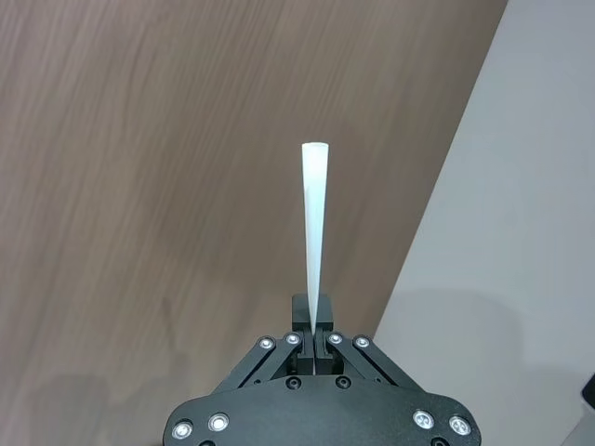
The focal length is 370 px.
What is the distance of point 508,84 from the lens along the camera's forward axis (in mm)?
696

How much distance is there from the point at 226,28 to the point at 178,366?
30.3 centimetres

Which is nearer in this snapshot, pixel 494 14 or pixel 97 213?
pixel 97 213

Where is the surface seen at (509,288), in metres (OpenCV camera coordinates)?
(0.383, 0.111, 0.660)

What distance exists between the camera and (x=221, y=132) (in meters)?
0.302

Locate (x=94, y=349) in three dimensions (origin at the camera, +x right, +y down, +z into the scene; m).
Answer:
(-0.155, 0.093, 0.277)

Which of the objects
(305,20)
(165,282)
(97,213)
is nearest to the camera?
(97,213)

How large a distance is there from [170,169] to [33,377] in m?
0.172

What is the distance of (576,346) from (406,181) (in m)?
0.390

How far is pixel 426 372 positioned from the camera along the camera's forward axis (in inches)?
28.37

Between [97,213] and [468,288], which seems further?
[468,288]

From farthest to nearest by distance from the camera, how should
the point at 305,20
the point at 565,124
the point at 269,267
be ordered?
the point at 565,124, the point at 269,267, the point at 305,20

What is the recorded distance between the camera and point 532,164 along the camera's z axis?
659mm

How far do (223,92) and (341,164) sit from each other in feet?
0.676

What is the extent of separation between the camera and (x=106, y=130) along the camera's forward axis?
23.2 centimetres

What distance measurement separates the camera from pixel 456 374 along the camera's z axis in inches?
27.19

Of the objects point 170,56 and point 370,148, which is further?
point 370,148

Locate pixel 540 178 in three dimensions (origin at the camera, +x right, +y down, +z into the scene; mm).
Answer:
(434, -87, 649)

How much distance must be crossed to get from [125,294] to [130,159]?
0.344 feet

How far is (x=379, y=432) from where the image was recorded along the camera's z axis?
8.6cm

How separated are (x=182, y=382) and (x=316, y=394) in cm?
31.8

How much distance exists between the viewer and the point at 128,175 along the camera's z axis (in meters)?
0.253

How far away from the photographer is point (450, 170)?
2.417 ft
